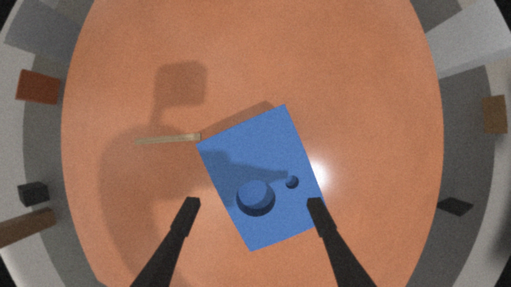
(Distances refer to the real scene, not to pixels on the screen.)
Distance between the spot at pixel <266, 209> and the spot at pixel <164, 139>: 14.5 cm
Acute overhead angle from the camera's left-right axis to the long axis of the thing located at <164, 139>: 3 deg
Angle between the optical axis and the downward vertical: 2 deg
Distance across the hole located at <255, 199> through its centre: 3.7 cm
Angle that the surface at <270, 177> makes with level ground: 0 deg
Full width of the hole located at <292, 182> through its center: 1.3 cm
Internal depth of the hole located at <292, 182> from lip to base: 1.2 cm
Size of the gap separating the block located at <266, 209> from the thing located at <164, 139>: 0.8 cm
